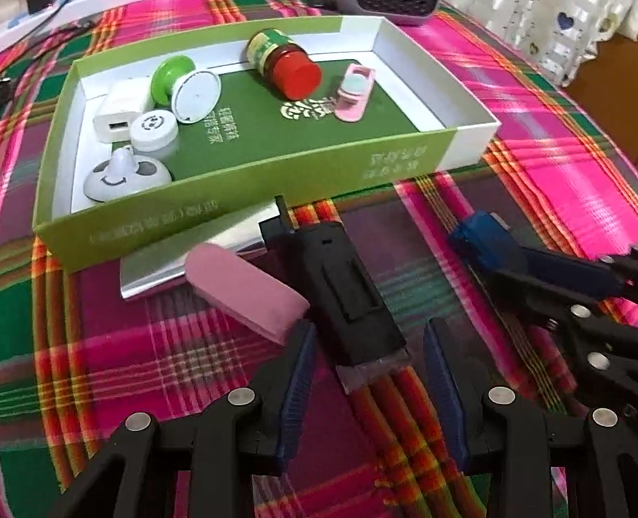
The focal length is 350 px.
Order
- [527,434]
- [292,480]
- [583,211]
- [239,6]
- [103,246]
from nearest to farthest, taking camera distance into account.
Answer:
1. [527,434]
2. [292,480]
3. [103,246]
4. [583,211]
5. [239,6]

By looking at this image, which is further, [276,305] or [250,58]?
[250,58]

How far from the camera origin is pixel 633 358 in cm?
8.5

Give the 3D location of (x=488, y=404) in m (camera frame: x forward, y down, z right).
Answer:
(0.070, 0.035, 0.038)

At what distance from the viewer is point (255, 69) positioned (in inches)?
8.80

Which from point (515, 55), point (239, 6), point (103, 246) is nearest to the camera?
point (103, 246)

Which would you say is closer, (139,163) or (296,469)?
(296,469)

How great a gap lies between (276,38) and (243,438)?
0.219 metres

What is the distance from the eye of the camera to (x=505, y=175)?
7.93 inches

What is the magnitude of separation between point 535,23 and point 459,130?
0.847 metres

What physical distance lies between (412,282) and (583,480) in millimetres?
114

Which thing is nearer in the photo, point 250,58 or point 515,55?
point 250,58

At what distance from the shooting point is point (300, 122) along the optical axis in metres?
0.199

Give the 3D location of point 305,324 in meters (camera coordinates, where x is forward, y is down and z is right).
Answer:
(0.113, 0.021, -0.005)

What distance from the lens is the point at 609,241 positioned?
0.186 metres

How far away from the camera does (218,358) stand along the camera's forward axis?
0.421 ft

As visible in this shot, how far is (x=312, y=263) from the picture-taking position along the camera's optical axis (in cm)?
12.9

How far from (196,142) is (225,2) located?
25.2 centimetres

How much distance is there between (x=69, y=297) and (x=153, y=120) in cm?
9.8

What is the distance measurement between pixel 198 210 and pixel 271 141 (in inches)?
2.74

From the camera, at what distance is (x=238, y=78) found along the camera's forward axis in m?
0.216

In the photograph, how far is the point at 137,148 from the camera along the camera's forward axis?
15.8cm

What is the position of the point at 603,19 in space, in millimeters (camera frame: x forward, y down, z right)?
(504, -595, 685)
